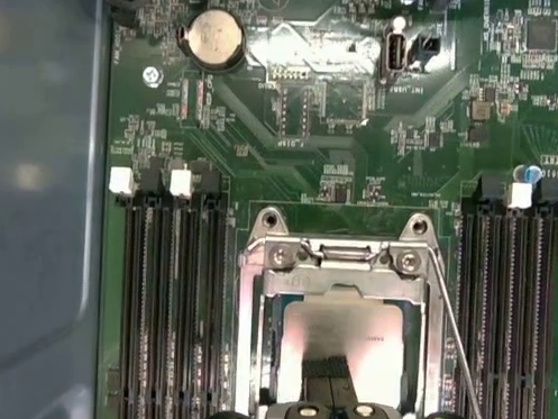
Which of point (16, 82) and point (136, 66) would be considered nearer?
point (16, 82)

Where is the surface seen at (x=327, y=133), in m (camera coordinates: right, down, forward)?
(0.018, -0.029, 0.165)

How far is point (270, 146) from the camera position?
16.7cm

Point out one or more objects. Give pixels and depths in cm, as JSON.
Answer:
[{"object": "cpu", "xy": [337, 330], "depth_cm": 16.0}, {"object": "cover", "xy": [337, 255], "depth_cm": 16.0}, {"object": "lever", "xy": [457, 337], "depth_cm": 16.3}]

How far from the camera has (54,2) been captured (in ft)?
0.443

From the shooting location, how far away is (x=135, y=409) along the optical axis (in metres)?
0.169

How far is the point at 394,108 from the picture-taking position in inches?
6.46

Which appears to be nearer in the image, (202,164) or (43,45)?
(43,45)

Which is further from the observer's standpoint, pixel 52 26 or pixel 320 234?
pixel 320 234

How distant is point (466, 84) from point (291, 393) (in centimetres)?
13.0

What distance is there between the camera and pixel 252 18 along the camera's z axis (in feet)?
0.544

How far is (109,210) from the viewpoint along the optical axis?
0.167 meters

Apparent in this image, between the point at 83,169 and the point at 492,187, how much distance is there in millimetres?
140

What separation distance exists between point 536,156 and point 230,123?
11.6 centimetres

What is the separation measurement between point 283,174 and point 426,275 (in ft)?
0.209

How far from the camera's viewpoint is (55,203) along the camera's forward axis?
0.142 m

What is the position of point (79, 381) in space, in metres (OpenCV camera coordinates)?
(-0.071, 0.061, 0.163)

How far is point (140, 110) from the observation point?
0.553 ft
